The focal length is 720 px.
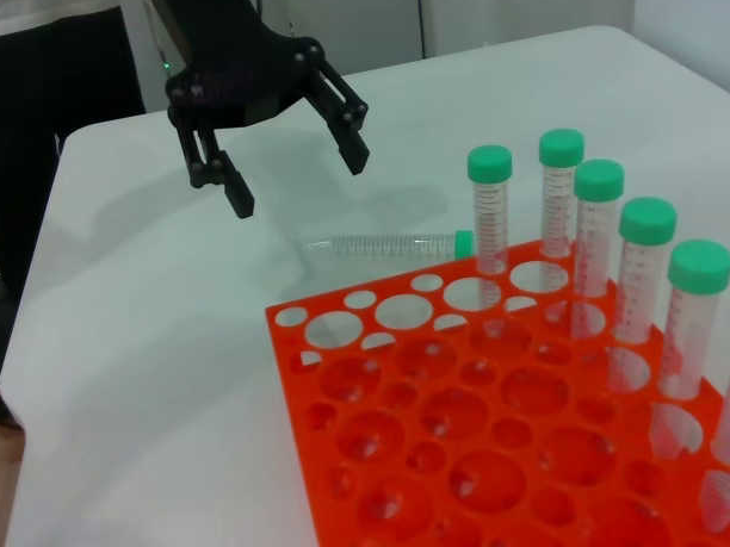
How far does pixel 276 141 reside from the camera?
2.258 ft

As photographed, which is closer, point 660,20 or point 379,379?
point 379,379

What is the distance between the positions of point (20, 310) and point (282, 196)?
214mm

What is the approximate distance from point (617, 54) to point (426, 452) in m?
0.60

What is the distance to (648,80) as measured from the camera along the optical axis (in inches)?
27.78

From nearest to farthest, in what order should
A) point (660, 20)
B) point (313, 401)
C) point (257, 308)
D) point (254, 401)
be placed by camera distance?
point (313, 401)
point (254, 401)
point (257, 308)
point (660, 20)

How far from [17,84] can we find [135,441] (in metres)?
0.94

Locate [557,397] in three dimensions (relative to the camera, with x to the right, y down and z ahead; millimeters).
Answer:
(85, 55, 321)

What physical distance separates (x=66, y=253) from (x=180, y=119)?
0.704 ft

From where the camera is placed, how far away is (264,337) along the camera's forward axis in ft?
1.51

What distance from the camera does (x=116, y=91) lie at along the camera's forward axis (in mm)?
1316

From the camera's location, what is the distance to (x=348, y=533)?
0.28 meters

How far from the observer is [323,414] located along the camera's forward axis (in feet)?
1.10

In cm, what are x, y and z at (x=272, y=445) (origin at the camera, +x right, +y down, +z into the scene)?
(-5.0, 9.2, 39.0)

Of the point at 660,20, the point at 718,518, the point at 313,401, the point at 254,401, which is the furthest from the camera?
the point at 660,20

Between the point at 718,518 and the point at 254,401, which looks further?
the point at 254,401

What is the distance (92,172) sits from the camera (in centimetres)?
67.3

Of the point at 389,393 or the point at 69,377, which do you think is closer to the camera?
the point at 389,393

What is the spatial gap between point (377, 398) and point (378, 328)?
0.145ft

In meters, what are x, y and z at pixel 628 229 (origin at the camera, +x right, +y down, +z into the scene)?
(0.108, -0.018, 0.297)

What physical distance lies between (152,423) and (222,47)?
212 mm

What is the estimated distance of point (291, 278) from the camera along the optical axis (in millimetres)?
509

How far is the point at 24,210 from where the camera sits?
4.117 ft
